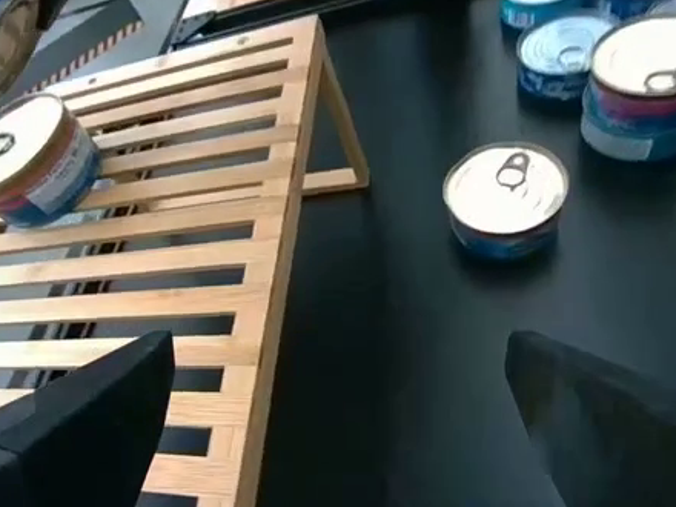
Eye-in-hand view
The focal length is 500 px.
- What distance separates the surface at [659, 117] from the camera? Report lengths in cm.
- Approximately 37 cm.
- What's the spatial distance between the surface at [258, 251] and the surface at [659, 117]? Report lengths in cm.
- Approximately 31 cm.
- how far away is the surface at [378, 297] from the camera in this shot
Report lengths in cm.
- Approximately 41 cm.
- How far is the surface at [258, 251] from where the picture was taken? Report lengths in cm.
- Approximately 25 cm.
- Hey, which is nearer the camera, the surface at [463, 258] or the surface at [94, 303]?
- The surface at [94, 303].
